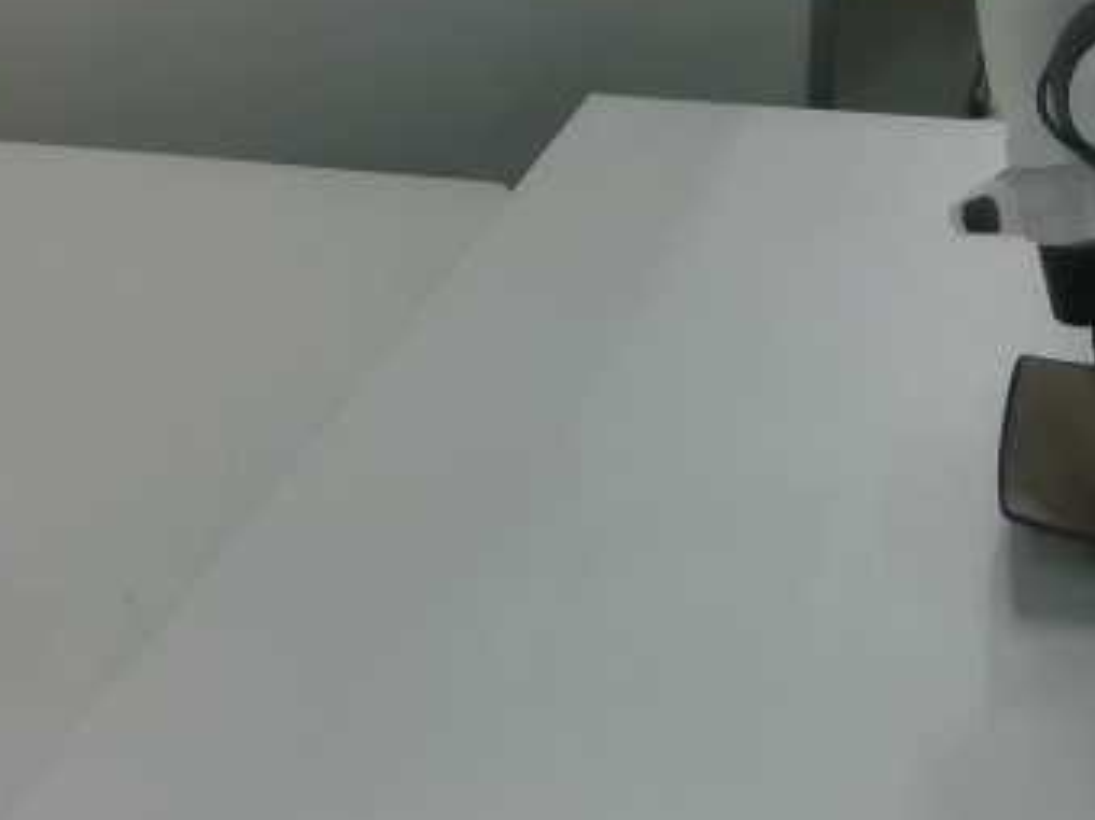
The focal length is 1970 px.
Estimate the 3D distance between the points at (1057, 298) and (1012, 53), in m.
0.153
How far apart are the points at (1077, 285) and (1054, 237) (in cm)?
3.4
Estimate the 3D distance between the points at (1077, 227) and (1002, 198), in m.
0.056
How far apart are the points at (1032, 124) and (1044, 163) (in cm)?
2.5
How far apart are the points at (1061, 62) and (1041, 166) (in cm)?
11.3
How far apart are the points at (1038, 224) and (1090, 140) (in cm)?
13.9
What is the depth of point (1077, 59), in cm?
100.0
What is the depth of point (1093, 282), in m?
1.150
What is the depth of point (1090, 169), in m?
1.112
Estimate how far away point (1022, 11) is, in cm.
108.5
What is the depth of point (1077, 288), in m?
1.158
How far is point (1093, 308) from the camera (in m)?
1.158
